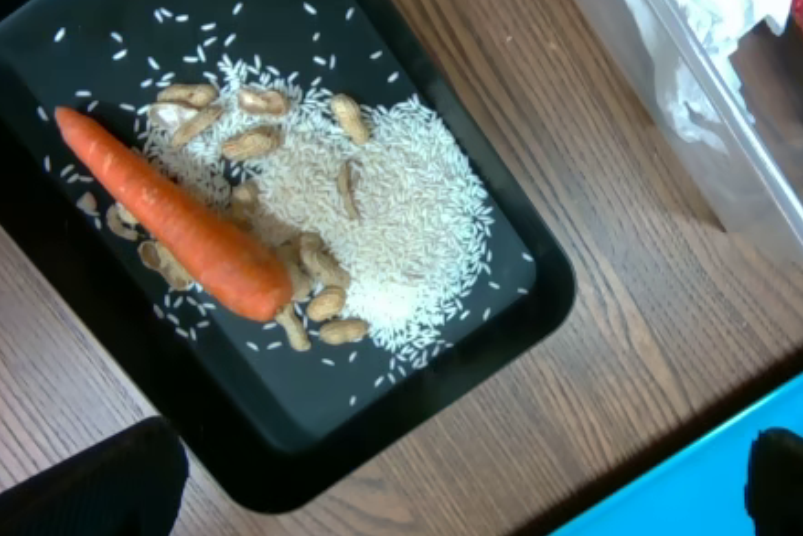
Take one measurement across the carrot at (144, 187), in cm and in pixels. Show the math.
Actual span ≈ 13.5 cm
Endpoints: (58, 110), (279, 307)
Span in the image = √((279 - 58)² + (307 - 110)²) = 296 px
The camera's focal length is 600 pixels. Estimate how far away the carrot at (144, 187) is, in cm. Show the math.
Depth = focal length × actual span / span in the image = 600 × 13.5 / 296 = 27.4 cm
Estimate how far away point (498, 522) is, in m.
0.324
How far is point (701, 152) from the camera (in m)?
0.291
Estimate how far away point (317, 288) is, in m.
0.293
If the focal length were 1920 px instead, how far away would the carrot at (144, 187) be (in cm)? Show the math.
Depth = focal length × actual span / span in the image = 1920 × 13.5 / 296 = 87.6 cm
